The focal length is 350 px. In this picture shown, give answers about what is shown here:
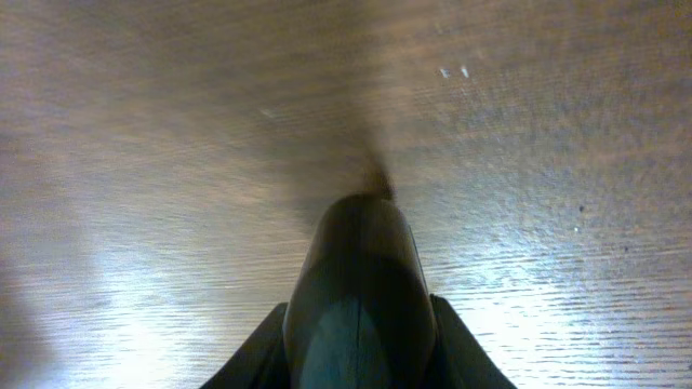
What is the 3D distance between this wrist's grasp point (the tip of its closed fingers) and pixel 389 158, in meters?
0.064

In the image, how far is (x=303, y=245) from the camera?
0.151 meters

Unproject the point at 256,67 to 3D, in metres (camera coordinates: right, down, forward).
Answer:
(-0.032, -0.047, 0.131)

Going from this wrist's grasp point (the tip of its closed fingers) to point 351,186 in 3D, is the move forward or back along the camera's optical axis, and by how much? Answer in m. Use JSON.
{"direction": "forward", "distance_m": 0.045}

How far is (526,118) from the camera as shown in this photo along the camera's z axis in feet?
0.399

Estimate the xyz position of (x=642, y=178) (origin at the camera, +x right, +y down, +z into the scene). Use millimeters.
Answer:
(105, -5, 122)

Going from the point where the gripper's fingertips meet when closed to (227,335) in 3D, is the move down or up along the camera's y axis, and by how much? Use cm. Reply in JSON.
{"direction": "down", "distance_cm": 3.6}

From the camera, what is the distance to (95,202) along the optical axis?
16.1cm

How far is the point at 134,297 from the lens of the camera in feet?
0.575

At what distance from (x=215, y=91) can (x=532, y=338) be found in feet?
0.542

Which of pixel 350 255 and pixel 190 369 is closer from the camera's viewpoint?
pixel 350 255

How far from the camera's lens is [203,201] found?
5.98 inches

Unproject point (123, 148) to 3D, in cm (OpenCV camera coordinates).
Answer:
(-9.5, -1.9, 15.0)

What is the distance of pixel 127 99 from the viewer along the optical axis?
143 mm

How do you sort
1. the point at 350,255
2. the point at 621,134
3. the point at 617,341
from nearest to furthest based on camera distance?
the point at 350,255, the point at 621,134, the point at 617,341

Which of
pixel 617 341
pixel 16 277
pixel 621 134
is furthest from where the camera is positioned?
pixel 16 277

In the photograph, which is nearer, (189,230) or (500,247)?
(500,247)

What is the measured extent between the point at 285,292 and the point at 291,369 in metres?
0.092

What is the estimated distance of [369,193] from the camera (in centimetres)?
13.9

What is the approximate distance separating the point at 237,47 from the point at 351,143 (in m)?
0.056

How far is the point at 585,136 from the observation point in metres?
0.120

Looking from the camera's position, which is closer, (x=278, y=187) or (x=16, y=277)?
(x=278, y=187)

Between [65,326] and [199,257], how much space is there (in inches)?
3.93

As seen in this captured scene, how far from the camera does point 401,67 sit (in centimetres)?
12.3

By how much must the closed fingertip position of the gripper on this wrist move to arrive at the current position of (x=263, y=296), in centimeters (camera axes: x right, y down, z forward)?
(-3.7, 1.3, 6.8)

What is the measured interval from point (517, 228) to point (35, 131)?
0.209 metres

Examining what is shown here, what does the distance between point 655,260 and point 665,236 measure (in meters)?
0.010
